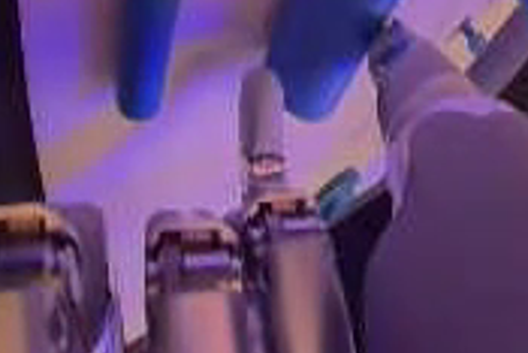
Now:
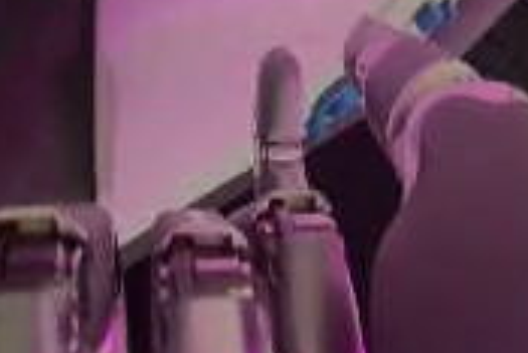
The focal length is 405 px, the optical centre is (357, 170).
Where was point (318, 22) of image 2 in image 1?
[299, 142]
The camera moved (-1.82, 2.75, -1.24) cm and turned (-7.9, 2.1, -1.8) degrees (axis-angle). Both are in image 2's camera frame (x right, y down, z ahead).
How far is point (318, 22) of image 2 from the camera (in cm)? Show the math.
Match in image 1: (299, 142)
Lens distortion: too large to triangulate
Estimated depth ≈ 25.3 cm
